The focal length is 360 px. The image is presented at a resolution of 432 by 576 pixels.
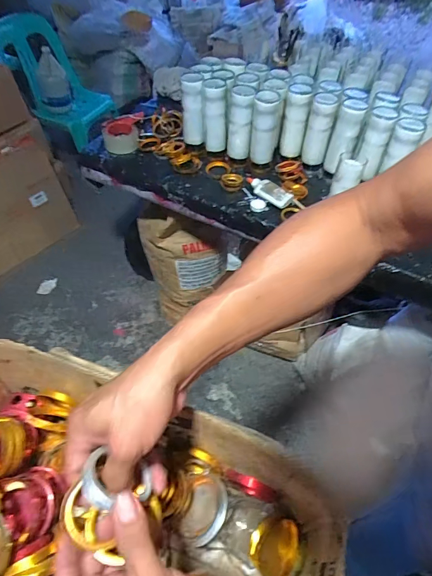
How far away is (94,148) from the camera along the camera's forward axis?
1.112 m

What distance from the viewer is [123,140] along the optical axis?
42.14 inches

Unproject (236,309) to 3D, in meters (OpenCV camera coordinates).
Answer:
(0.019, 0.019, 0.326)

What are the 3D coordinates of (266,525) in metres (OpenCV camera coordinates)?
(0.061, 0.284, 0.431)

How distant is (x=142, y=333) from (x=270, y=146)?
0.876 metres

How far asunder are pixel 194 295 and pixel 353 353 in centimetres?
59.3

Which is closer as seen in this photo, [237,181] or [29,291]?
[237,181]

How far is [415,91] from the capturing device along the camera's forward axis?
100.8cm

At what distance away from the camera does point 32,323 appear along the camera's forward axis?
149.0cm

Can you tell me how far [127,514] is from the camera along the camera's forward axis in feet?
0.833

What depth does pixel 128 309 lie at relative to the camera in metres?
1.547

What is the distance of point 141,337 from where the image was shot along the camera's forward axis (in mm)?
1473

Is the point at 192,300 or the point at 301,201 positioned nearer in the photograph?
the point at 301,201

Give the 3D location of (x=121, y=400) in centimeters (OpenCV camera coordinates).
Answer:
(-7.7, 9.1, 29.2)

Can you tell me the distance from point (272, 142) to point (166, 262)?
0.541 m

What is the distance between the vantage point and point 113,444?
0.283 m

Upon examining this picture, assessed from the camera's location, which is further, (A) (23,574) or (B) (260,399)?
(B) (260,399)

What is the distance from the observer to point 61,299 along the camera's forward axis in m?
1.574

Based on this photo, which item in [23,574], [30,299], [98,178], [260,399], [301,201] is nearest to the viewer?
[23,574]

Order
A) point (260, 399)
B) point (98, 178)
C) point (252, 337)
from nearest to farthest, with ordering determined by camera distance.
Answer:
point (252, 337) → point (98, 178) → point (260, 399)

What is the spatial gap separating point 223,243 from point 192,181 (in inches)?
11.95

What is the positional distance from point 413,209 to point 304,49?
1119mm

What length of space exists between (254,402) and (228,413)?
10.3cm
